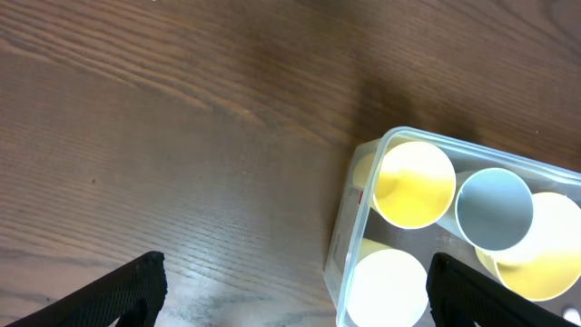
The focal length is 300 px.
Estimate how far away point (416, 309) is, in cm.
25.5
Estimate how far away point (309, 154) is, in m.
0.331
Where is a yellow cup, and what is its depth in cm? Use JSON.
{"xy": [416, 181], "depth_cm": 30.2}
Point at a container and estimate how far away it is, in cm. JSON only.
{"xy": [359, 222], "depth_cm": 24.1}
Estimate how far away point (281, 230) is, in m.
0.329
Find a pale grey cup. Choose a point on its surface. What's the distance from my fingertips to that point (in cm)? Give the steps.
Where the fingertips would meet: pixel (290, 268), depth ≈ 9.5 cm
Pale grey cup: pixel (487, 218), depth ≈ 29.8 cm
Forward = object depth - fingertip depth = 29.8 - 9.5 = 20.3 cm
Right of the fingertips ≈ 19.9 cm
Down from the fingertips ≈ 2.2 cm
Distance = √(forward² + right² + down²) = √(20.3² + 19.9² + 2.2²) = 28.5 cm
